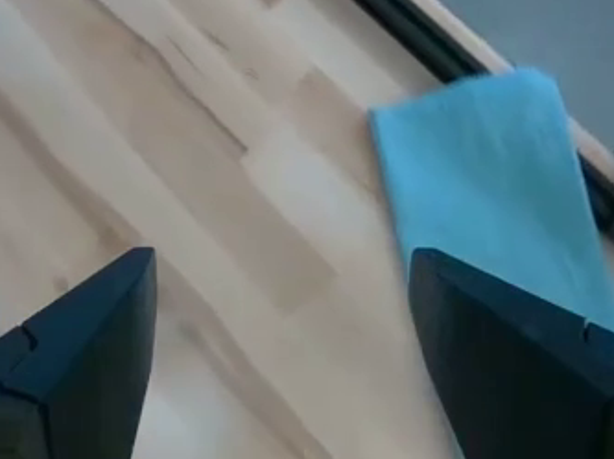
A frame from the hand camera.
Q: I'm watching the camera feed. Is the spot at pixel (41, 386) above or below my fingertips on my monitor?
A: Below.
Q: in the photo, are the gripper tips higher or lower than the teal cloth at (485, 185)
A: Lower.
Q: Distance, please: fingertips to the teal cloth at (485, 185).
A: Approximately 30.6 cm.
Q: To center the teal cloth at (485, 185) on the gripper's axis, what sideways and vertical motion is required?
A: Right: 14.4 cm; down: 8.7 cm.
